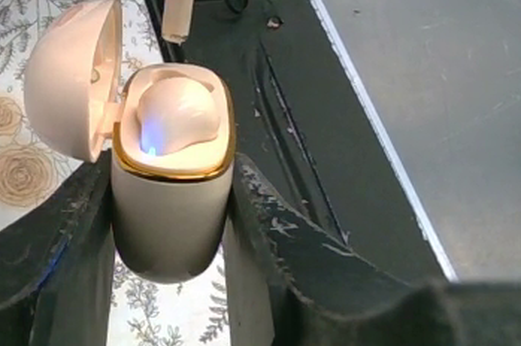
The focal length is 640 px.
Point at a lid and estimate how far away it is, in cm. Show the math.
Location: (75, 58)
Edge pixels: (24, 76), (118, 80)
Apparent size = √((118 - 24)² + (80 - 76)²) = 94 px
Real size ≈ 1.8 cm
Distance from the camera = focal length × real size / apparent size = 640 × 1.8 / 94 = 12.3 cm
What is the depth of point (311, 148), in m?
0.430
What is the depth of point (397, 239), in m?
0.407
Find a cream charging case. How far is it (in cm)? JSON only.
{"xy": [172, 185], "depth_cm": 10.9}
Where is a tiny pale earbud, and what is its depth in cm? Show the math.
Location: (176, 111)
Edge pixels: (140, 124), (214, 101)
Apparent size = √((214 - 140)² + (124 - 101)²) = 77 px
Real size ≈ 1.4 cm
Distance from the camera = focal length × real size / apparent size = 640 × 1.4 / 77 = 11.6 cm
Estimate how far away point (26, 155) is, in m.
0.383
